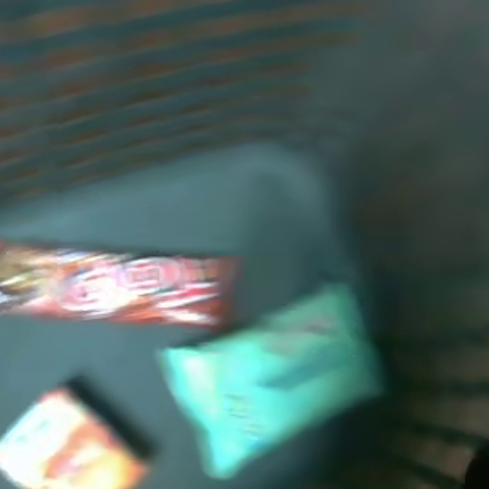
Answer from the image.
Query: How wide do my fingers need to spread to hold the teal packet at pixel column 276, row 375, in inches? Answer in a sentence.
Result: For the teal packet at pixel column 276, row 375, the width is 3.1 in.
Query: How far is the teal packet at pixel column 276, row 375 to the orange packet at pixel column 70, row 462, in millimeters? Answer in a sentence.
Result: The distance from the teal packet at pixel column 276, row 375 to the orange packet at pixel column 70, row 462 is 145 mm.
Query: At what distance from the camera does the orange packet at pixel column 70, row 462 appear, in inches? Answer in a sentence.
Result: Measured from the camera, the orange packet at pixel column 70, row 462 is 12.7 in away.
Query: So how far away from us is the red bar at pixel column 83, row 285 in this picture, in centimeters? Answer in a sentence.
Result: The red bar at pixel column 83, row 285 is at a depth of 34.7 cm.
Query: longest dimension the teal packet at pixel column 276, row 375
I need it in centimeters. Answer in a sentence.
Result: Along its longest axis, the teal packet at pixel column 276, row 375 measures 14.1 cm.
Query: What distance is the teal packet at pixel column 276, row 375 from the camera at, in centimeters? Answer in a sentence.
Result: The teal packet at pixel column 276, row 375 sits 35.6 cm from the camera.
